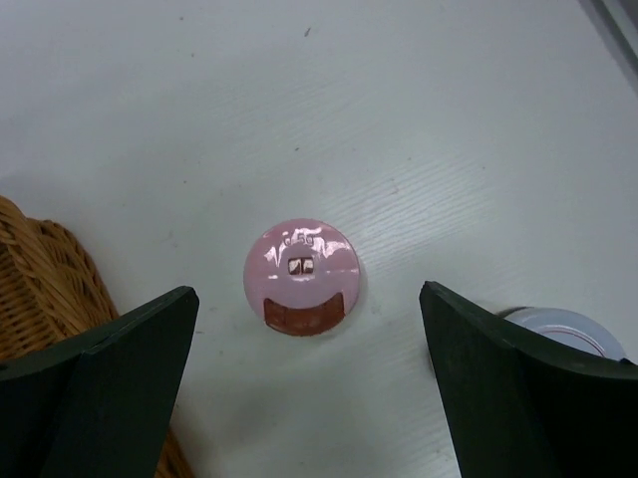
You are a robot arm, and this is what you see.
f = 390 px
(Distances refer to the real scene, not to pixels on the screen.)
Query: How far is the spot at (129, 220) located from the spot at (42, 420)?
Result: 22.5 centimetres.
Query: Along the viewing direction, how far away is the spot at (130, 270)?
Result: 26.6 centimetres.
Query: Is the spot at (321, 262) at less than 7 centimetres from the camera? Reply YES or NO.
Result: NO.
